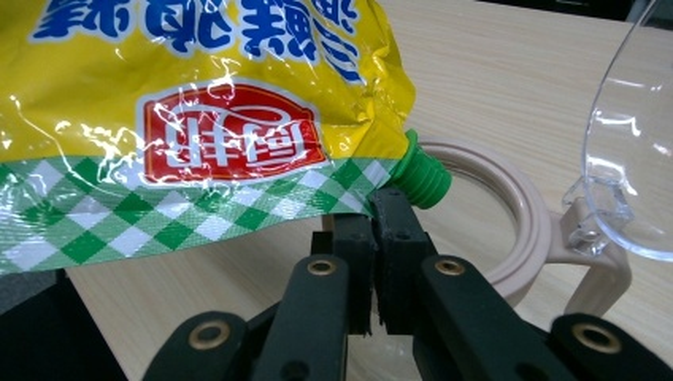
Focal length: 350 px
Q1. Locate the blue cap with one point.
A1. Can't see any blue cap

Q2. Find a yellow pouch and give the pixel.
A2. (197, 119)

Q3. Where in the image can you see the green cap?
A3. (421, 178)

